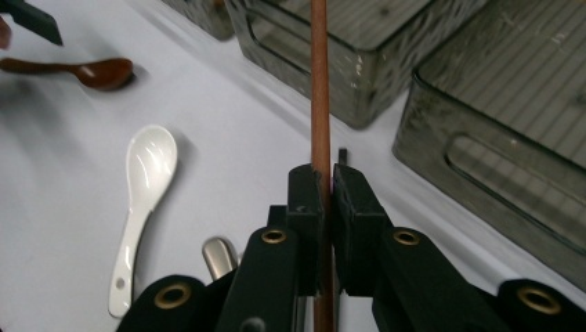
Query: Depth estimate for the spot at column 174, row 40, please.
Result: 32.1 centimeters
Query: What is the depth value of the spot at column 91, row 278?
Result: 20.4 centimeters
Query: Need the camera-distance difference: the spot at column 161, row 31 minus the spot at column 285, row 105.
Result: 7.9 centimeters
Query: I wonder if the spot at column 118, row 107 is further away from the camera than the spot at column 456, row 209. Answer yes or no.
Result: yes
